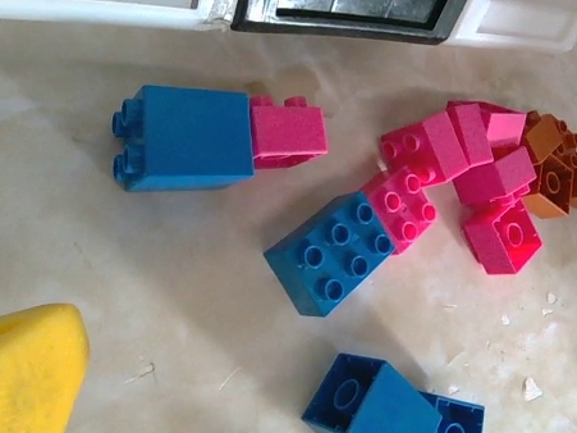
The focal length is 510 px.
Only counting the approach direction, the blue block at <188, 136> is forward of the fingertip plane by 8.7 cm.
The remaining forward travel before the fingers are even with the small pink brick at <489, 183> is 16.3 cm.
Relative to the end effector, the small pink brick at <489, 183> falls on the right.
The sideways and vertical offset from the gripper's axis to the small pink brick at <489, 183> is 8.1 cm right and 6.1 cm down.
